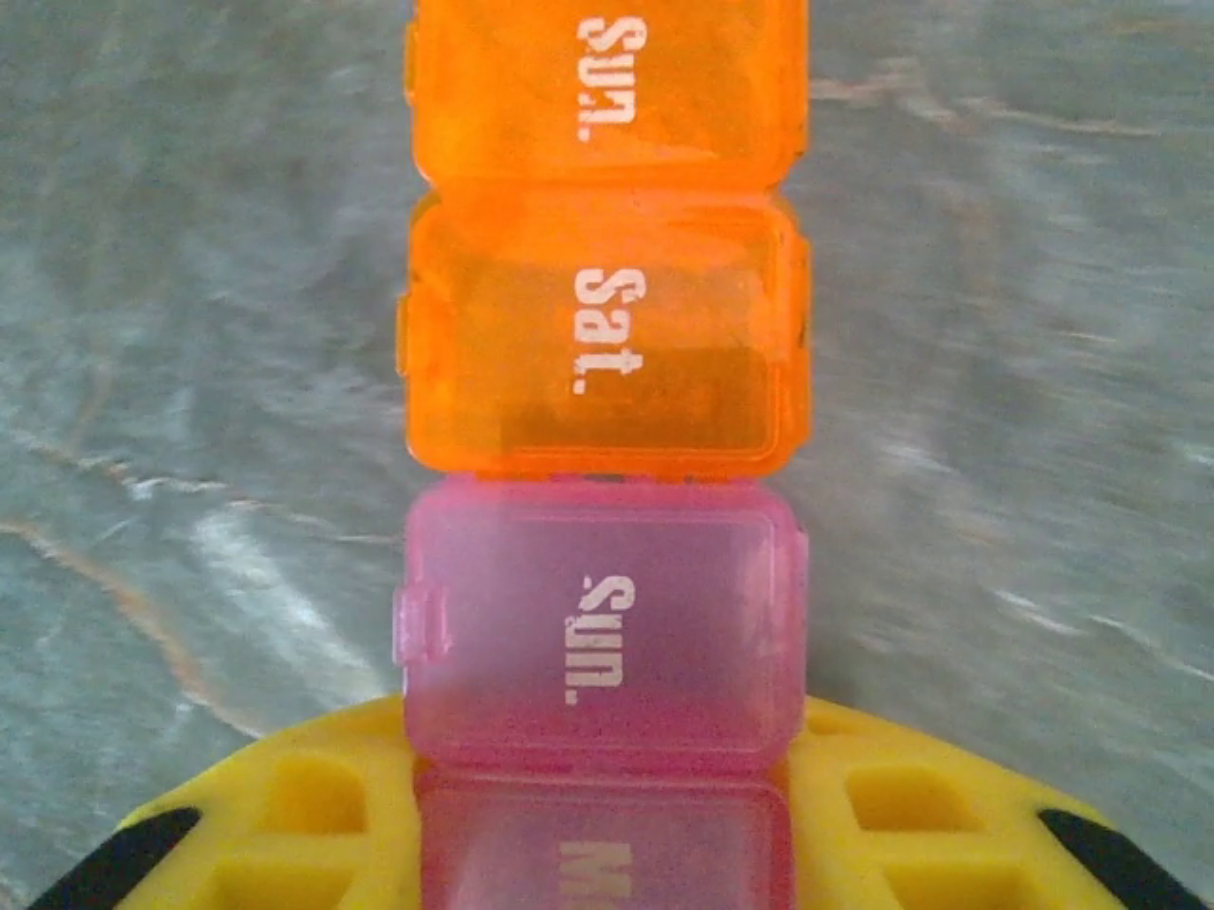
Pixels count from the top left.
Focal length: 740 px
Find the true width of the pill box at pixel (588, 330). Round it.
3 cm.
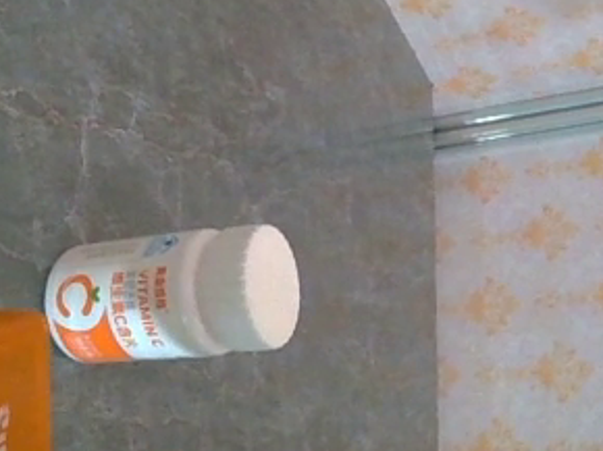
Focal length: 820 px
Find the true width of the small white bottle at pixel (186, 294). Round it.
4 cm.
